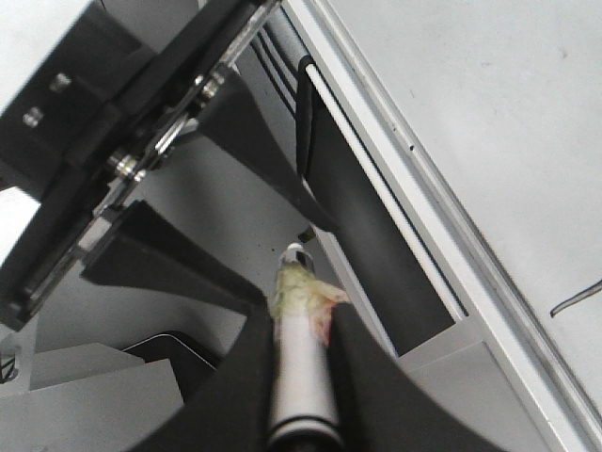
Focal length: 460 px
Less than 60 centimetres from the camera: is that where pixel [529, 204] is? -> Yes.
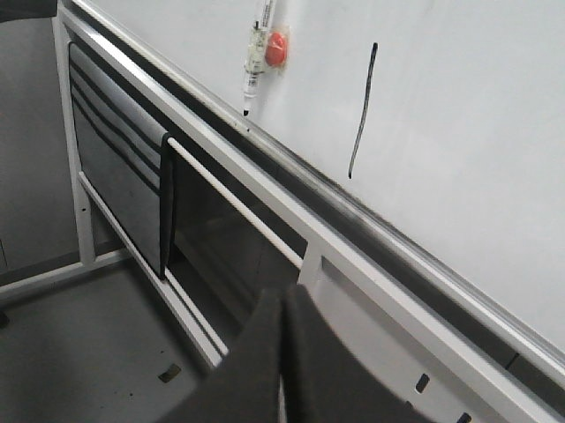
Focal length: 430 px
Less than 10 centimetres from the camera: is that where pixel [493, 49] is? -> No.
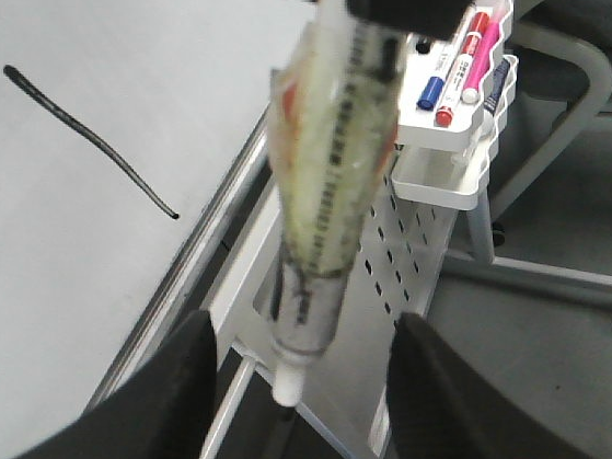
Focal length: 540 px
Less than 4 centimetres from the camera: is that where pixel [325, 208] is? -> No.
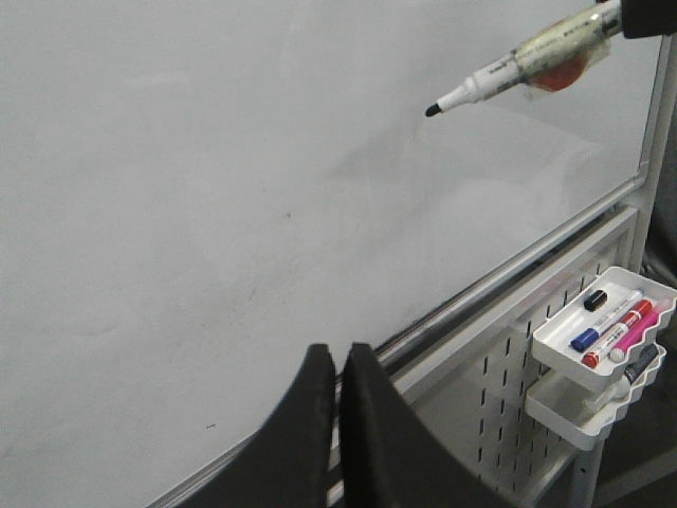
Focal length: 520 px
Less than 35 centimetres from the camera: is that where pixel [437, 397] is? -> No.
